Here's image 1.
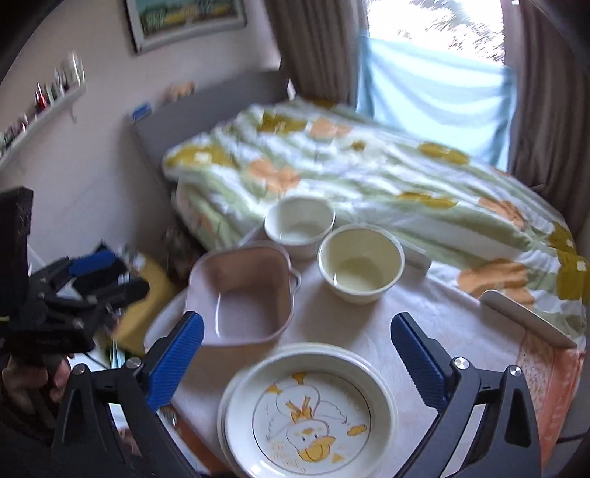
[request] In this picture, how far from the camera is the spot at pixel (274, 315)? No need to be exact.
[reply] 31 cm.
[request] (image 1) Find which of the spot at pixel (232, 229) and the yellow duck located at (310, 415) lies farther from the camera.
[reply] The spot at pixel (232, 229).
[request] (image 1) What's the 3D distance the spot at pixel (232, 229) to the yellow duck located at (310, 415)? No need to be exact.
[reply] 59 cm.
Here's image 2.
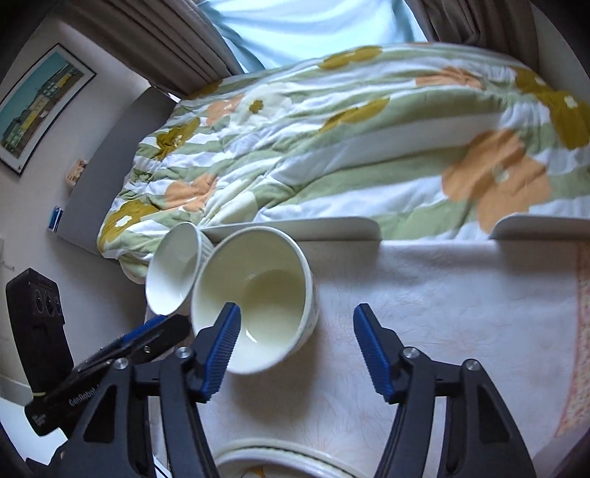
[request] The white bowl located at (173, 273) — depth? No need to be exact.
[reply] 28 cm.
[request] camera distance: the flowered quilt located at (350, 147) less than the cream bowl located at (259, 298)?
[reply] Nope.
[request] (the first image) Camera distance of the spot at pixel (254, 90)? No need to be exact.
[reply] 116 cm.
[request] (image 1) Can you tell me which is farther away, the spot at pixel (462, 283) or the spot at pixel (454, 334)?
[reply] The spot at pixel (462, 283).
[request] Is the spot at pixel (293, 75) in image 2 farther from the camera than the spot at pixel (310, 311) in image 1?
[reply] Yep.
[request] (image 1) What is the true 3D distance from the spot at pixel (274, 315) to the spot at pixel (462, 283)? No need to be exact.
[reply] 49 cm.
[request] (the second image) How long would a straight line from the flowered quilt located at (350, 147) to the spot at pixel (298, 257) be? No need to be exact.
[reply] 37 cm.
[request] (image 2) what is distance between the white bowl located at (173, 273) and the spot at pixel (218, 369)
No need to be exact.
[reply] 24 cm.
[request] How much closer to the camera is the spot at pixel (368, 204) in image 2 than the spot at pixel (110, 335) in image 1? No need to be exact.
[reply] 24 cm.
